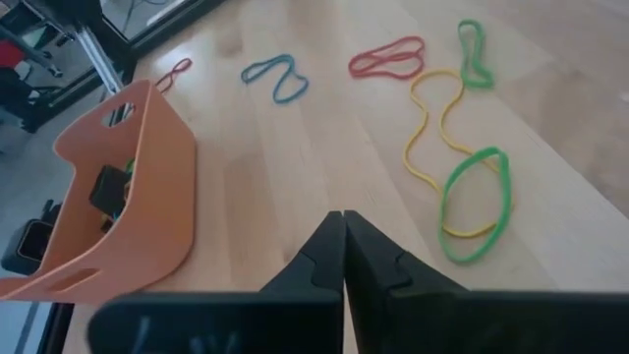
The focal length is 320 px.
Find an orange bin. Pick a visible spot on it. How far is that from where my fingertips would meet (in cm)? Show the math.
Where the fingertips would meet: at (343, 232), depth ≈ 10.9 cm
Orange bin: at (99, 265), depth ≈ 21.9 cm
Forward = object depth - fingertip depth = 21.9 - 10.9 = 11.0 cm
Right of the fingertips ≈ -15.8 cm
Down from the fingertips ≈ 4.2 cm
Straight-line distance = √(forward² + right² + down²) = √(11.0² + (-15.8)² + 4.2²) = 19.7 cm
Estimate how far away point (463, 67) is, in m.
0.254
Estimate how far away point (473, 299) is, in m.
0.037
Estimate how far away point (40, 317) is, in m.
0.322
